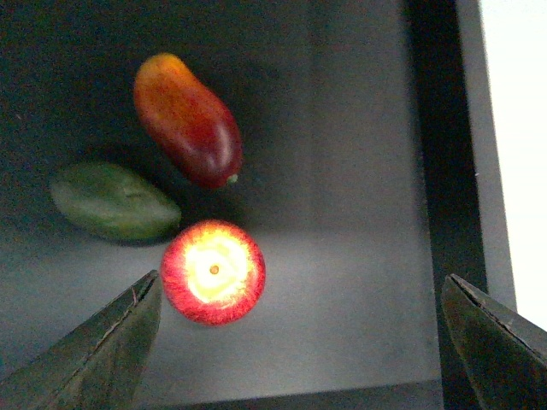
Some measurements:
### Along the viewing direction, how far away is the surface at (373, 366) (cm)?
Around 31.4 cm.

### depth from camera for the surface at (469, 183)
Answer in cm.
29.0 cm from the camera.

### How far is the surface at (20, 102) from me, looking through this camera (cm)?
It's roughly 28.4 cm from the lens.

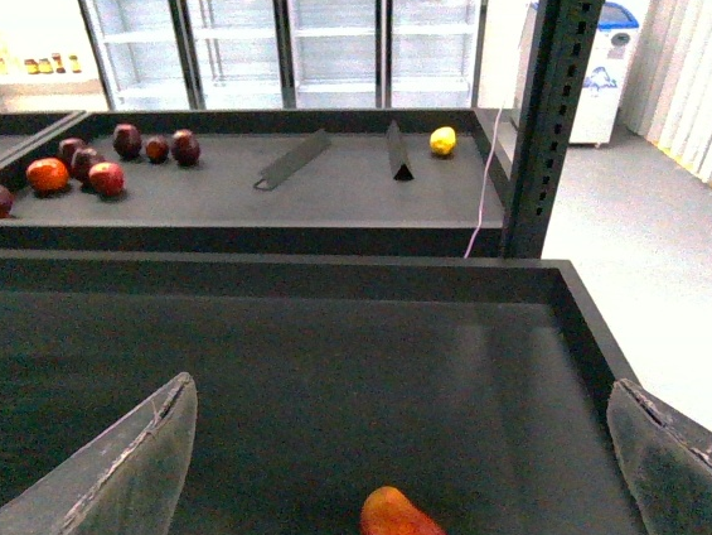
### Along the viewing direction, how far away is the surface at (129, 424) (cm)?
Around 8.0 cm.

### depth from camera for the surface at (333, 440)
Answer in cm.
58.3 cm from the camera.

### How far is the surface at (343, 389) from me, looking through this camera (cm)?
It's roughly 65.5 cm from the lens.

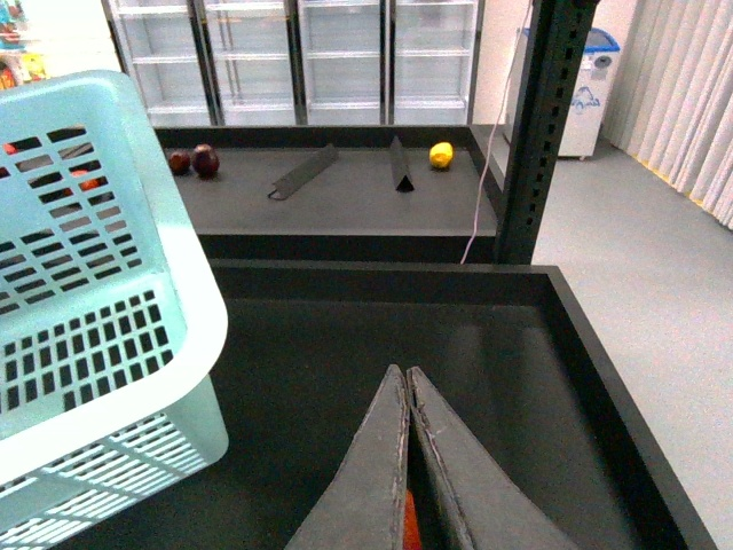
### Along the viewing direction, how far away is the surface at (291, 371) (cm)?
Around 67.0 cm.

### depth from camera for the surface at (569, 442)
Answer in cm.
56.9 cm from the camera.

### How far is the surface at (16, 299) from me, looking through this camera (cm)?
It's roughly 38.7 cm from the lens.

